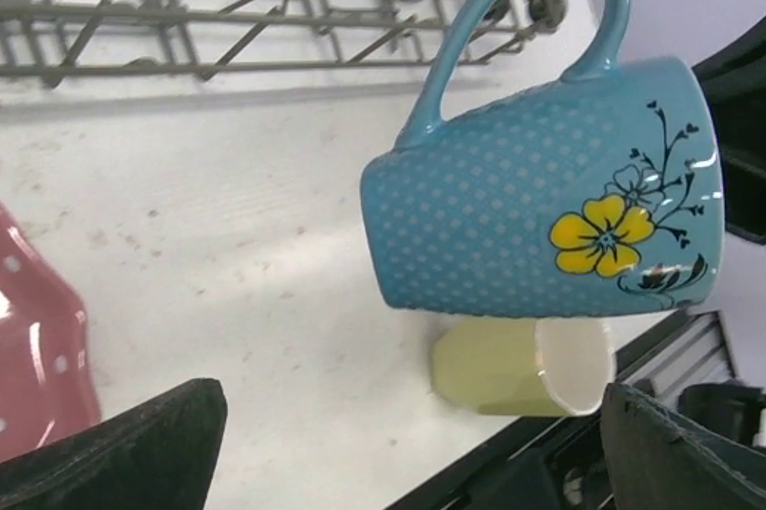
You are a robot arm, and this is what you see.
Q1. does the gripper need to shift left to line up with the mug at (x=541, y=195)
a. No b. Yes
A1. a

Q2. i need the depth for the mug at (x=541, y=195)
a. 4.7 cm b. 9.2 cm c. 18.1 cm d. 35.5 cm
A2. c

